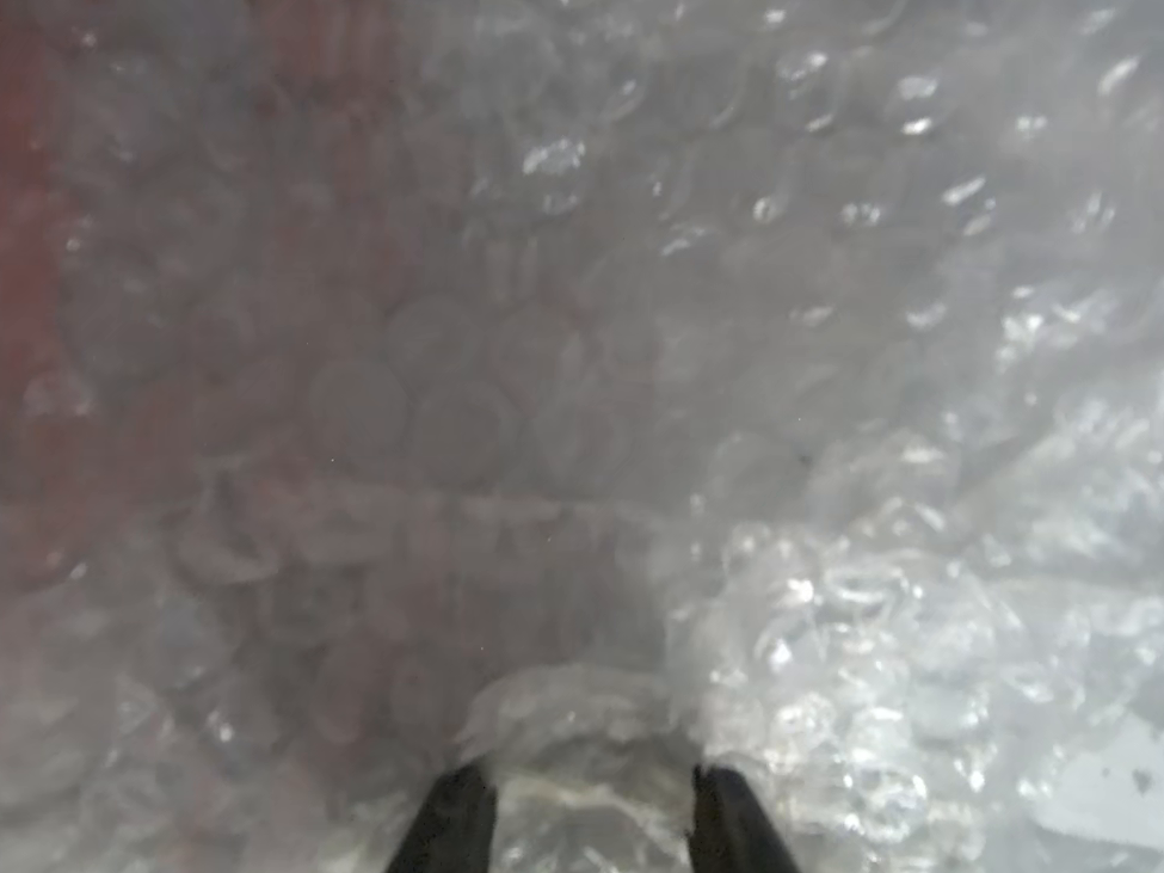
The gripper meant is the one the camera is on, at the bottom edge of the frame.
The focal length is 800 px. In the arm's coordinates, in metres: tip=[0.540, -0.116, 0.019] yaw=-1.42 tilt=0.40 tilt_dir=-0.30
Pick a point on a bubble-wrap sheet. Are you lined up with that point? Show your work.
Bubble-wrap sheet: pixel (872, 241)
Going straight down, the gripper lands at: (597, 823)
Offset right in the image: about 0.031 m
Offset up in the image: about 0.065 m
Image right, in the arm's axes = (cos(yaw), sin(yaw)) = (cos(-1.42), sin(-1.42)) = (0.150, -0.989)
Image up, in the arm's axes = (-sin(yaw), cos(yaw)) = (0.989, 0.150)
Move = offset right * image right + offset up * image up = 0.031 * (0.150, -0.989) + 0.065 * (0.989, 0.150) = (0.069, -0.021) m
New position = tip + move = (0.540, -0.116) + (0.069, -0.021) = (0.609, -0.137) m
Length of the move = sqrt(0.069^2 + (-0.021)^2) = 0.072 m
Lined up (within 0.02 m)? 0.072 >= 0.02, so no
